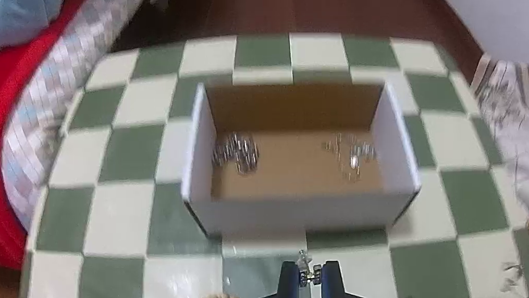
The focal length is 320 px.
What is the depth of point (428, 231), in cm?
29.8
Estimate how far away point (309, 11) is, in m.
1.230
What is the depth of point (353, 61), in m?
0.410
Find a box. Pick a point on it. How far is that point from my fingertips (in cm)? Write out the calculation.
Where the fingertips would meet: at (307, 269), depth: about 13.1 cm
Box: at (320, 113), depth: about 32.3 cm
Ahead = object depth - fingertip depth = 32.3 - 13.1 = 19.2 cm
Right of the fingertips: about 1.4 cm
Down from the fingertips: about -11.0 cm
Distance = sqrt(ahead^2 + right^2 + down^2) = sqrt(19.2^2 + 1.4^2 + (-11.0)^2) = 22.2 cm
